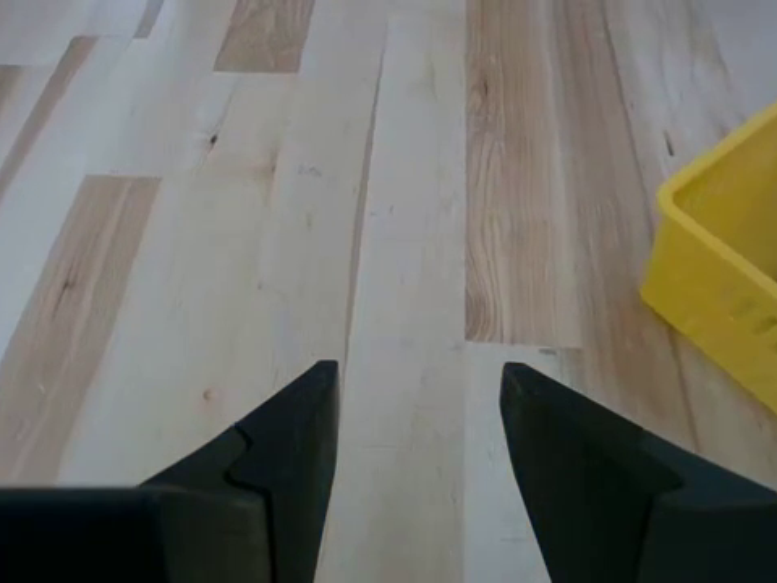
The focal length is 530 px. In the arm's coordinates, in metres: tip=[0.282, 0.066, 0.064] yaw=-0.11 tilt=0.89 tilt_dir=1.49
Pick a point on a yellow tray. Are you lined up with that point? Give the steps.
Yellow tray: at (760, 308)
Spot straight below the gripper: (411, 469)
Offset right in the picture ≈ 0.099 m
Offset up in the picture ≈ 0.033 m
Picture right, in the arm's axes = (cos(yaw), sin(yaw)) = (cos(-0.11), sin(-0.11)) = (0.994, -0.110)
Picture up, in the arm's axes = (-sin(yaw), cos(yaw)) = (0.110, 0.994)
Move = offset right · picture right + offset up · picture up = 0.099 · (0.994, -0.110) + 0.033 · (0.110, 0.994) = (0.102, 0.022) m
New position = tip + move = (0.282, 0.066) + (0.102, 0.022) = (0.384, 0.088) m
Distance to move = √(0.102² + 0.022²) = 0.104 m
Lined up (within 0.02 m)? 0.104 ≥ 0.02, so no
